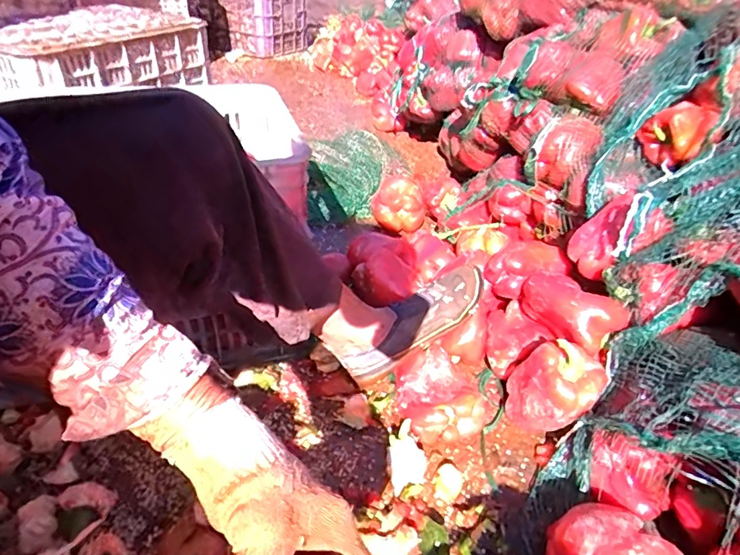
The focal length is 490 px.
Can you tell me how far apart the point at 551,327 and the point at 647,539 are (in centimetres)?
26.5

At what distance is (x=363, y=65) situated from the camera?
205.7 cm

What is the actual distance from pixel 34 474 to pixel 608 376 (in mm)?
670

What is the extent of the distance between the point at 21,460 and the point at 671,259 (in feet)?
2.509

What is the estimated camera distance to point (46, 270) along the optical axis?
0.245 metres

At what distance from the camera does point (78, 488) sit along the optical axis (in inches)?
19.16

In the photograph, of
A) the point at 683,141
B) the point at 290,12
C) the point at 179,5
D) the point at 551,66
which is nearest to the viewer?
the point at 683,141

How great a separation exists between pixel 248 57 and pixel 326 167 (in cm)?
128.3

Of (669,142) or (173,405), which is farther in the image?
(669,142)

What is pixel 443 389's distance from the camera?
0.617 metres

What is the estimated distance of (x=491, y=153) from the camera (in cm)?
98.1

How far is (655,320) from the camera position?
560mm

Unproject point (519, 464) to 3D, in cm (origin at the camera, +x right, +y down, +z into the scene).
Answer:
(18.3, 22.8, 59.6)

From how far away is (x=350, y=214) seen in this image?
1073 millimetres

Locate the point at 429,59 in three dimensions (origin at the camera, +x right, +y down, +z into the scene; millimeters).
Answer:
(163, -589, 1322)

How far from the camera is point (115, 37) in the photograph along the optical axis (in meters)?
1.083

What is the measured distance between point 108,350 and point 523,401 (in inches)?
19.18

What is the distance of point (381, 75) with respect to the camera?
1.928 meters

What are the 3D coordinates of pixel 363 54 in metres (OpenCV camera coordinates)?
(-0.028, -0.981, 2.146)

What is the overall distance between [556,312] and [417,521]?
0.298 meters

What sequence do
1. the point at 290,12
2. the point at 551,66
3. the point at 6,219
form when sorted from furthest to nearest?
the point at 290,12
the point at 551,66
the point at 6,219

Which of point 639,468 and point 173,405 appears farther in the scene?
point 639,468

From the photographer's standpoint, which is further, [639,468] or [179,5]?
[179,5]
